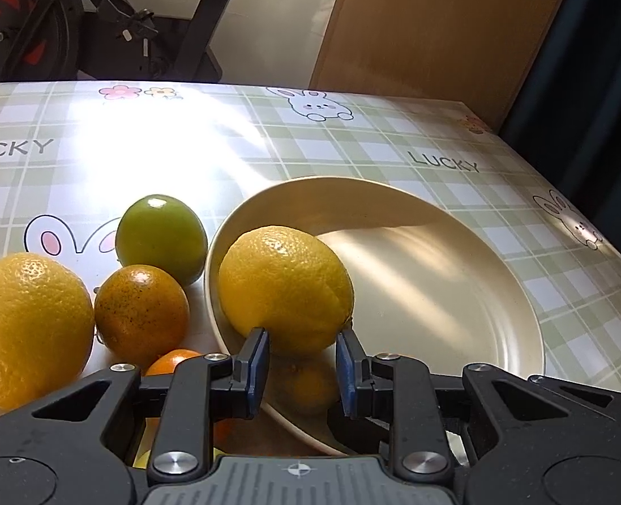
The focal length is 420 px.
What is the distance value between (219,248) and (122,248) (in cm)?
4.8

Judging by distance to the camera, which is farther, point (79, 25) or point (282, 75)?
point (282, 75)

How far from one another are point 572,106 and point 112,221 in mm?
605

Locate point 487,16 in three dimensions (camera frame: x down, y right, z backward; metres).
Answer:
(-0.333, 0.255, -0.498)

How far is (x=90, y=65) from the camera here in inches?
36.51

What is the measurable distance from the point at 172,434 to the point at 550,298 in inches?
12.16

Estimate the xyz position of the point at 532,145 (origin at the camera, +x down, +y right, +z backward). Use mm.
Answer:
(-162, 347, -579)

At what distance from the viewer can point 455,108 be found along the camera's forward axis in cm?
56.0

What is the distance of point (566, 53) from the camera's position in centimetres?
48.7

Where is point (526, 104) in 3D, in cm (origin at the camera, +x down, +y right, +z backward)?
(-22.5, 33.4, -56.4)

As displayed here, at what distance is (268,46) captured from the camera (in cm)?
122.1

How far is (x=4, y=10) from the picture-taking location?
0.767 meters

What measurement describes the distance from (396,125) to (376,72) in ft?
0.640

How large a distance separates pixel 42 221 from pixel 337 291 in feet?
0.580

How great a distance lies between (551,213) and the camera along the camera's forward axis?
1.319 feet

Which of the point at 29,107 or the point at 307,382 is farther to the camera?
the point at 29,107

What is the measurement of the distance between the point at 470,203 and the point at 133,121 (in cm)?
29.8

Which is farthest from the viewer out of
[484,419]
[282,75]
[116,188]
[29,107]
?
[282,75]

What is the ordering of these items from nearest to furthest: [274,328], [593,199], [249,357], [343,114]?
1. [249,357]
2. [274,328]
3. [343,114]
4. [593,199]

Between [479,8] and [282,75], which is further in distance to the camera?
[282,75]

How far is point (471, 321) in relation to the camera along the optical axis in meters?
0.243

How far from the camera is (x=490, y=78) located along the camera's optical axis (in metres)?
0.562

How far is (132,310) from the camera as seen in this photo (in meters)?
0.154
